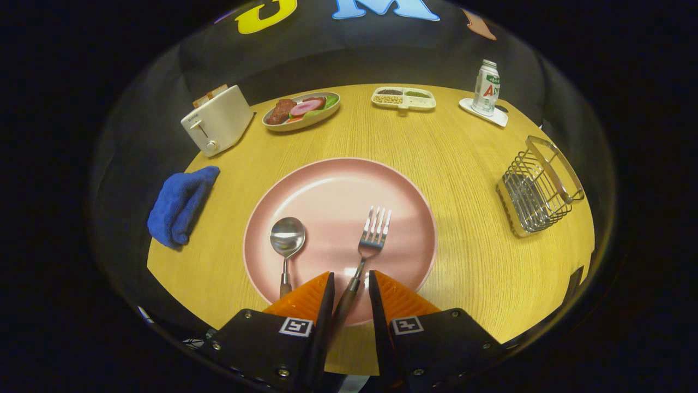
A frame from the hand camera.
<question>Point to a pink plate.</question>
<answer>x=338, y=185</answer>
